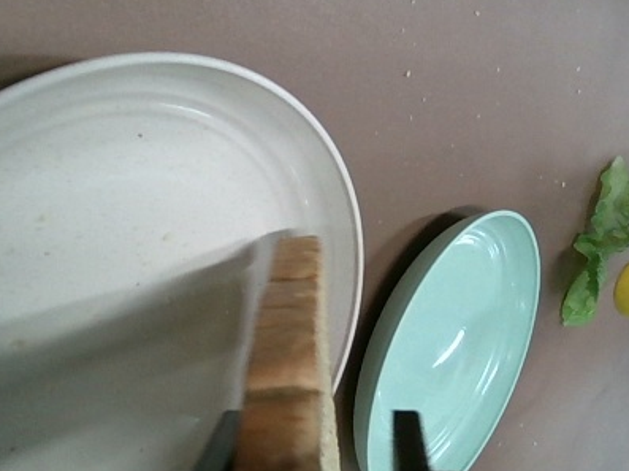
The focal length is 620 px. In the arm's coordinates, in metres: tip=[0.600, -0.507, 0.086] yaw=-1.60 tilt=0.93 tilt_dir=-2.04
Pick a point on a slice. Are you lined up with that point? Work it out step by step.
Slice: pixel (287, 435)
Spot straight below the gripper: (145, 330)
Offset right in the picture ~ -0.020 m (as if seen from straight overhead; perspective puts the point's pixel right of the landing spot)
Offset up in the picture ~ 0.024 m (as if seen from straight overhead; perspective puts the point's pixel below the landing spot)
Picture right, in the arm's axes = (cos(yaw), sin(yaw)) = (cos(-1.60), sin(-1.60)) = (-0.029, -1.000)
Picture up, in the arm's axes = (-sin(yaw), cos(yaw)) = (1.000, -0.029)
Move = offset right * picture right + offset up * picture up = -0.020 * (-0.029, -1.000) + 0.024 * (1.000, -0.029) = (0.025, 0.019) m
New position = tip + move = (0.600, -0.507) + (0.025, 0.019) = (0.625, -0.488) m
Length of the move = sqrt(0.025**2 + 0.019**2) = 0.031 m
Lined up (within 0.02 m)? 0.031 >= 0.02, so no
